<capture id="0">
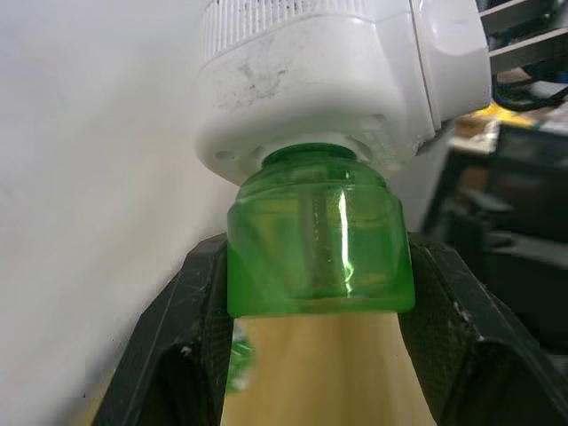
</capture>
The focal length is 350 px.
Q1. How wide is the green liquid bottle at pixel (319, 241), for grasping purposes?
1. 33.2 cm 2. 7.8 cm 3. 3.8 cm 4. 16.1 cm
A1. 3

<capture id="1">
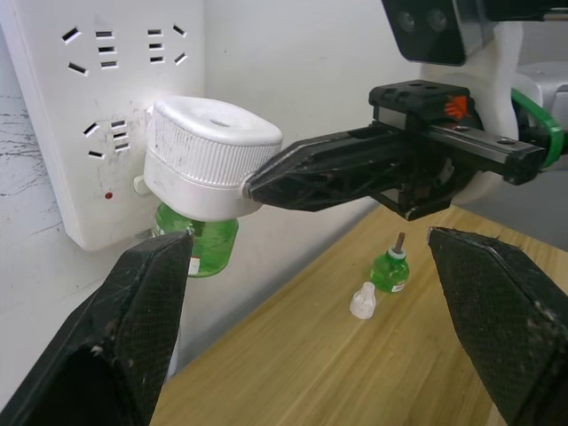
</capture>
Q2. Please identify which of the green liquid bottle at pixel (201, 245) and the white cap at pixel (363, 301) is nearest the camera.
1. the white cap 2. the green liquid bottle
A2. 2

